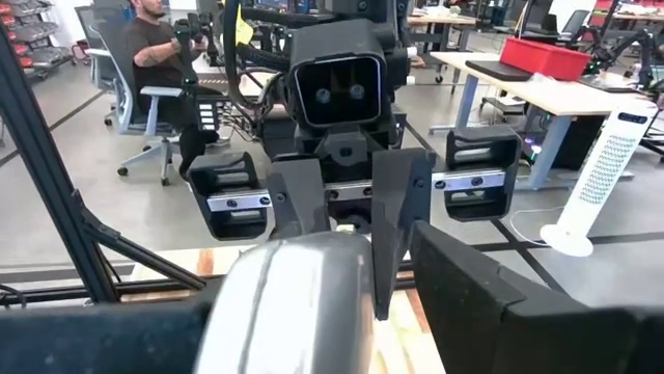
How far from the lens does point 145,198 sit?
2314 mm

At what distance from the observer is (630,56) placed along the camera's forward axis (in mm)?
3300

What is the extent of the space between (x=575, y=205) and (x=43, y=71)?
5.968 m

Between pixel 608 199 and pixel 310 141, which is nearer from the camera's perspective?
pixel 310 141

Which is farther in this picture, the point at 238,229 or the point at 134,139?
the point at 134,139

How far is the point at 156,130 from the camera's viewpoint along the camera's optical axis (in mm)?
2280

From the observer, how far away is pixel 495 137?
0.185m

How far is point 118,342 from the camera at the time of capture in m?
0.042

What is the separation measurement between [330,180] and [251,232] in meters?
0.062

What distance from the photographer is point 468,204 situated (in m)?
0.206

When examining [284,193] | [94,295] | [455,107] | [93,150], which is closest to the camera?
[284,193]

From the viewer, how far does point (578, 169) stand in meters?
2.881

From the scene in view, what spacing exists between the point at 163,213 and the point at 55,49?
442.3 centimetres

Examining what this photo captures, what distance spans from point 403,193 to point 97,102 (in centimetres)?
477.8

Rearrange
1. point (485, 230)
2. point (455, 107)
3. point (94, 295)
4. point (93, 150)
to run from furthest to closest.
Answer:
point (455, 107), point (93, 150), point (485, 230), point (94, 295)

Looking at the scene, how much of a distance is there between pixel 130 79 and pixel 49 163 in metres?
1.937

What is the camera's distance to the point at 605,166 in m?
1.813

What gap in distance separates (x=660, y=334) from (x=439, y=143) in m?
3.432

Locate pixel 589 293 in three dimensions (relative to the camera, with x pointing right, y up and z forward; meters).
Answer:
(1.399, -0.591, 1.782)

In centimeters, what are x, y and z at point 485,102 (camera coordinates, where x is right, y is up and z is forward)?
(190.7, 100.5, 410.2)

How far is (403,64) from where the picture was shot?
19.9cm

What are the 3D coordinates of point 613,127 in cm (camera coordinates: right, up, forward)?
(147.2, 29.3, 171.7)

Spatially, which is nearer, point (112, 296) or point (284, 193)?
point (284, 193)
